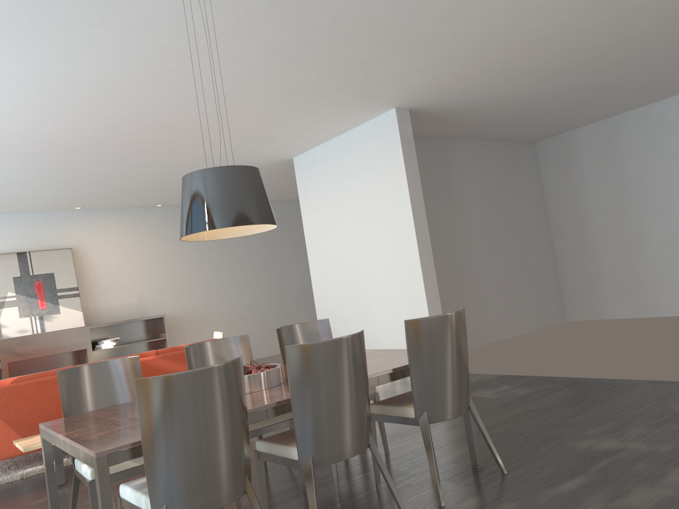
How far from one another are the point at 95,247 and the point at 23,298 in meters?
1.47

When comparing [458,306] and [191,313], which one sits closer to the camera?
[458,306]

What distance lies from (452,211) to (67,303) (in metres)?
6.28

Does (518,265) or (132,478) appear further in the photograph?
(518,265)

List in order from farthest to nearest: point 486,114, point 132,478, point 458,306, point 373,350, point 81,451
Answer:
point 458,306 > point 486,114 > point 132,478 > point 373,350 > point 81,451

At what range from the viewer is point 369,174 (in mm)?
7319

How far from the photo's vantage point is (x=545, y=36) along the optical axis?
532cm

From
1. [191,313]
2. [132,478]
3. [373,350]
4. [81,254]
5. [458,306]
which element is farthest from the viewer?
[191,313]

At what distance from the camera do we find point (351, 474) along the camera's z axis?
3755 mm

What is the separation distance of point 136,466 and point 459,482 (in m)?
1.77

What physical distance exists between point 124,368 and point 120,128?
10.7ft

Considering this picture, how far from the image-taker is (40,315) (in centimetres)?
921

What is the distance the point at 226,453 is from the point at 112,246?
8704mm

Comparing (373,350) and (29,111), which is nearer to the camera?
(373,350)

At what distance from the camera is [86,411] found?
3480 mm

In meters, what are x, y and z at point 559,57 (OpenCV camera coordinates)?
(2.23, -1.95, 5.96)

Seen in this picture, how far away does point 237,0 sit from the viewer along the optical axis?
385cm

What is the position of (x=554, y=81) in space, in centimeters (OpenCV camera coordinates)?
(248, -194, 677)

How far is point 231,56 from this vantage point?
470 cm

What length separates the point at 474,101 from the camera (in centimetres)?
708

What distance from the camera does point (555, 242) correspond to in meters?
10.1

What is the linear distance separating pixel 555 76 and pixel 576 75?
0.30 m

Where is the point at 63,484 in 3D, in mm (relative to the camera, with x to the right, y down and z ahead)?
(-2146, 1825, 4568)
